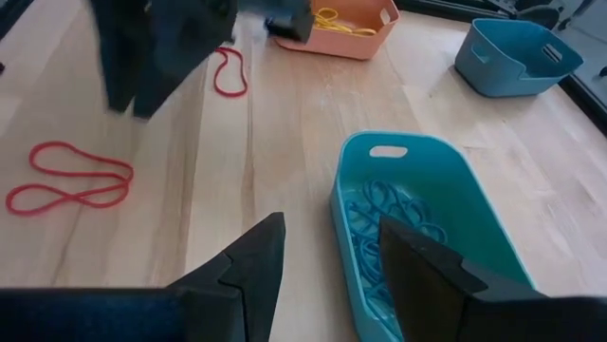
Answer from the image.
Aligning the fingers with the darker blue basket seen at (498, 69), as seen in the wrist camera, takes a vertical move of 1.7 inches up.
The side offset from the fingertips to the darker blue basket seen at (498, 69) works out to 9.2 inches to the right.
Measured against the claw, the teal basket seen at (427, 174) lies right.
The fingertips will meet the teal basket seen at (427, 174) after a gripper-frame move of 3.7 inches to the right, 1.4 inches down and 5.8 inches forward.
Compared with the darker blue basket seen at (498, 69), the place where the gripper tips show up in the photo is lower.
